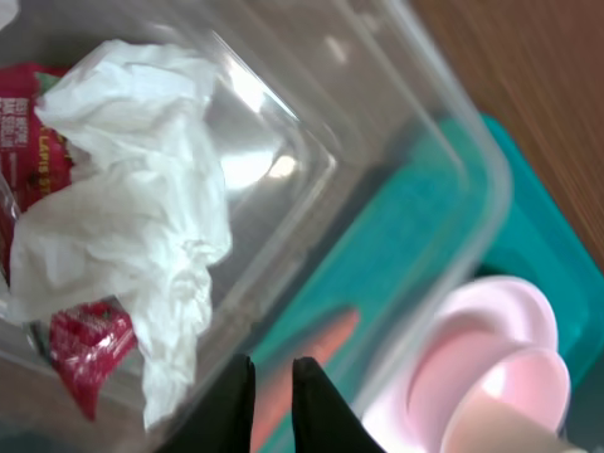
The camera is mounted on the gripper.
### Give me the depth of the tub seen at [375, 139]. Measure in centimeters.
Looking through the camera, the tub seen at [375, 139] is about 24.0cm away.

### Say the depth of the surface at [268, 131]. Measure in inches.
The camera sees the surface at [268, 131] at a depth of 8.3in.

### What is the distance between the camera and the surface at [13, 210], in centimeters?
The depth of the surface at [13, 210] is 13.0cm.

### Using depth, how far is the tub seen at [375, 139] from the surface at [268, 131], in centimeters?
The direct distance between the tub seen at [375, 139] and the surface at [268, 131] works out to 6.7cm.

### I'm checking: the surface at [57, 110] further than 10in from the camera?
no

